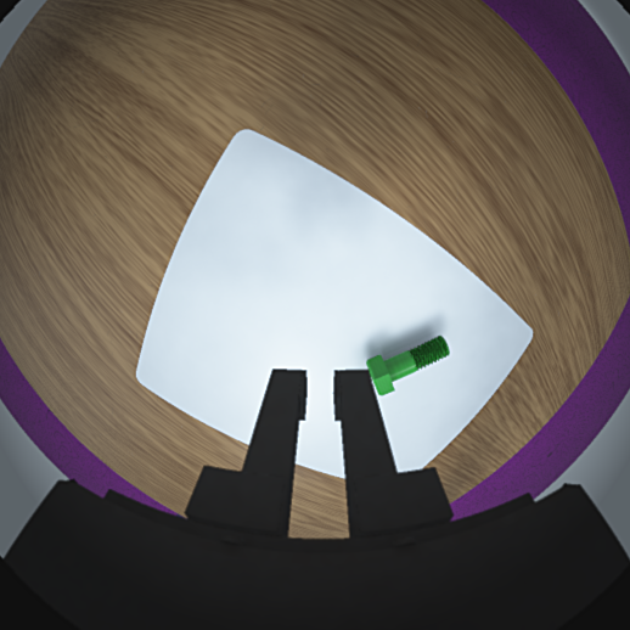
L/R of the bolt w.r.t. gripper ... right
tool tip to the bolt along axis ... 69 mm
L/R of the spot at pixel (524, 178) w.r.t. gripper ... right
